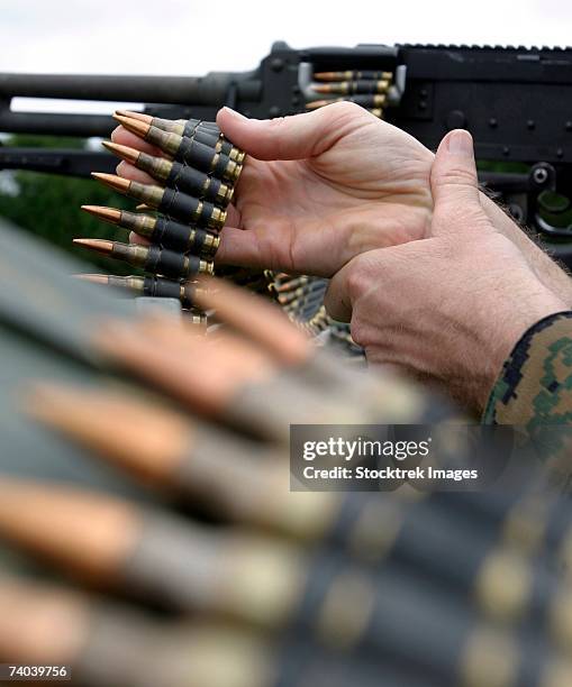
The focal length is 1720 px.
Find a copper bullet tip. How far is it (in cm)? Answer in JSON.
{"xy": [103, 213], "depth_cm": 86.4}
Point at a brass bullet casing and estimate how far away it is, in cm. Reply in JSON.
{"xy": [151, 258], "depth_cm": 83.2}
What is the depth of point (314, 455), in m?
0.397
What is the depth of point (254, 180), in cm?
80.8
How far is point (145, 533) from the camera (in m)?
0.378
